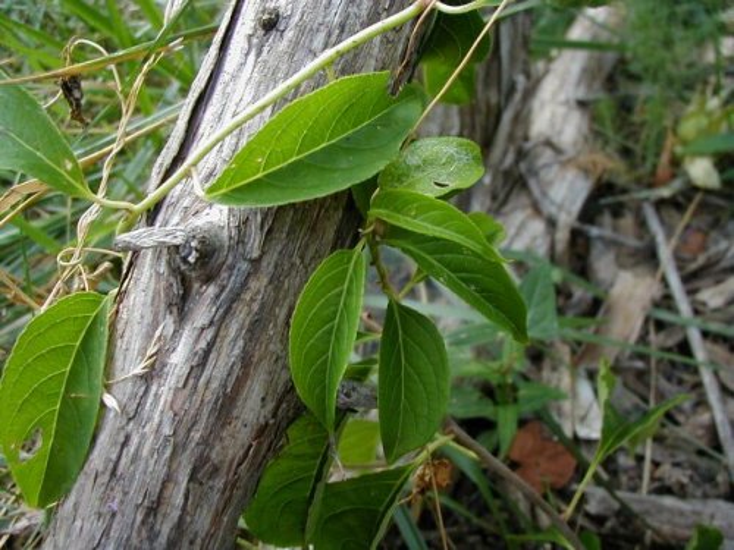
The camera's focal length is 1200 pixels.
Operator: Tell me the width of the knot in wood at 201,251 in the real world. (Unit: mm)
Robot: 15 millimetres.
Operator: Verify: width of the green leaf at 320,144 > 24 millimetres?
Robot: Yes.
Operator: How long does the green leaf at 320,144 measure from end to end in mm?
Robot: 80 millimetres.
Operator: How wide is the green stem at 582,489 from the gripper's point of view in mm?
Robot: 3 millimetres.
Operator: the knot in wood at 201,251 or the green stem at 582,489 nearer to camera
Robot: The knot in wood.
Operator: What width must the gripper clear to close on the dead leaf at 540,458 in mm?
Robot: 39 millimetres.
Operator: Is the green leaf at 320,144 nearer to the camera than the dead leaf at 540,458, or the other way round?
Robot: The green leaf.
